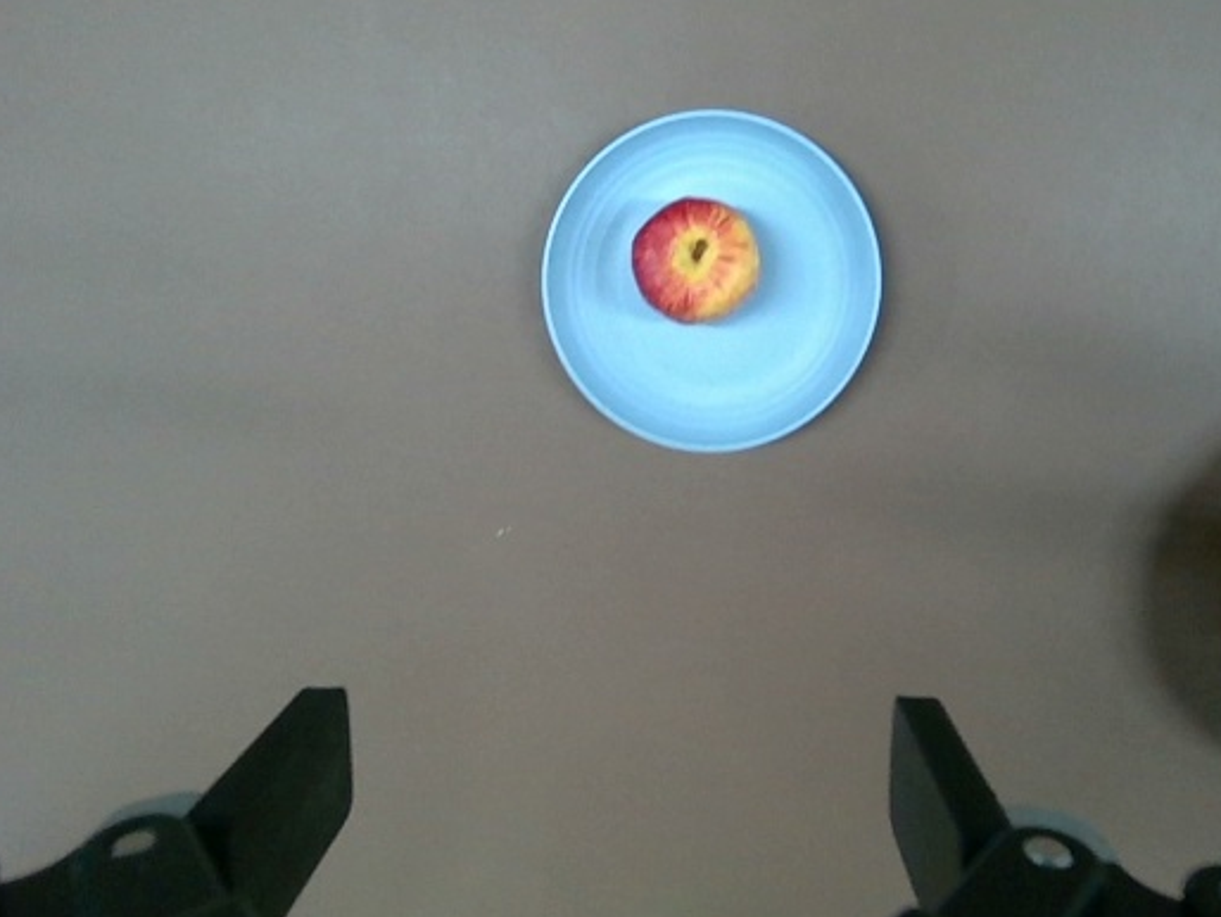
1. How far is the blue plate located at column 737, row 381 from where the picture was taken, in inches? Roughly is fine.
The blue plate located at column 737, row 381 sits about 22 inches away.
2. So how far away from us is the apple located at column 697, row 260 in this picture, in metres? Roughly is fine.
The depth is 0.50 metres.
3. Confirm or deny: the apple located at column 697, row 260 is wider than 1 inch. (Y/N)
Y
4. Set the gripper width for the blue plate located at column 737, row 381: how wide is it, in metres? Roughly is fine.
About 0.20 metres, judging by the image.
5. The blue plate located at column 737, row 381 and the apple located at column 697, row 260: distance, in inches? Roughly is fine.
About 4 inches.
